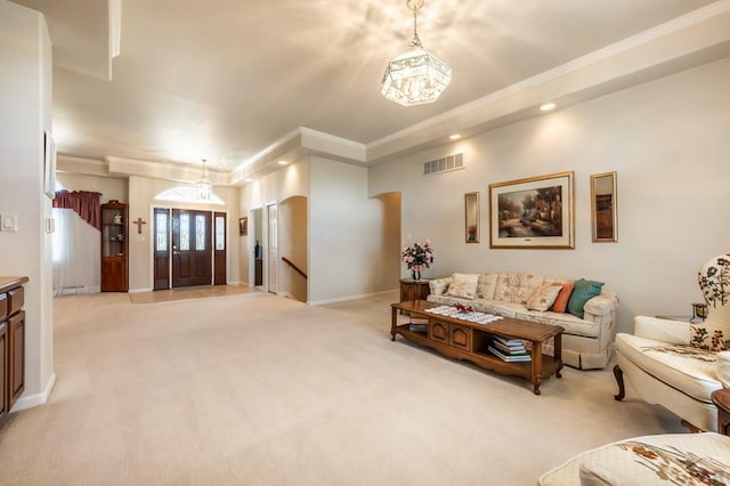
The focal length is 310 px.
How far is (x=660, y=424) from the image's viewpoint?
6.80ft

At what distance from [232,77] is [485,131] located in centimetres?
356

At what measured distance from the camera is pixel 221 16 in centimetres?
268

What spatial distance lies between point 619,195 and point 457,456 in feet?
11.0

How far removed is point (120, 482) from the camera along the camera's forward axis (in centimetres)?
157

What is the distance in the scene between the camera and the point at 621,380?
7.85ft

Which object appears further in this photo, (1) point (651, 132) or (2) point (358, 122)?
(2) point (358, 122)

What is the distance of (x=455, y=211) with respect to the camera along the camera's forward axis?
514cm

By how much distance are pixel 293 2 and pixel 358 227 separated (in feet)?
15.1

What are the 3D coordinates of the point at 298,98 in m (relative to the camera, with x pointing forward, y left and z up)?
(4.23, 0.91, 1.98)

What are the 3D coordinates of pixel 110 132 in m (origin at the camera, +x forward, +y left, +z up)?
(5.52, 4.56, 1.97)

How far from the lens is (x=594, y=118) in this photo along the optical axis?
3.63 metres

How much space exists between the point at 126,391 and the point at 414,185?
497cm

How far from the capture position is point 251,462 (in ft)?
5.65

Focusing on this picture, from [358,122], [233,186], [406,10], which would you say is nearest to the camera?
[406,10]

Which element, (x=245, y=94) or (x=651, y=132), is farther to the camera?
(x=245, y=94)

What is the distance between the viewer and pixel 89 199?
7.34 metres

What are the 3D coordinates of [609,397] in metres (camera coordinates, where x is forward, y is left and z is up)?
(2.46, -1.95, -1.23)

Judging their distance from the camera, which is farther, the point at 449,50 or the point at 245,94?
the point at 245,94

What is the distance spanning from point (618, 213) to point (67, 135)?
8699 mm

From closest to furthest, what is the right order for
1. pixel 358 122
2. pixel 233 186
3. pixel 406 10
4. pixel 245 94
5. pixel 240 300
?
pixel 406 10
pixel 245 94
pixel 358 122
pixel 240 300
pixel 233 186

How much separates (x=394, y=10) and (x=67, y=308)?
709cm

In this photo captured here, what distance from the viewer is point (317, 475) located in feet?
5.34
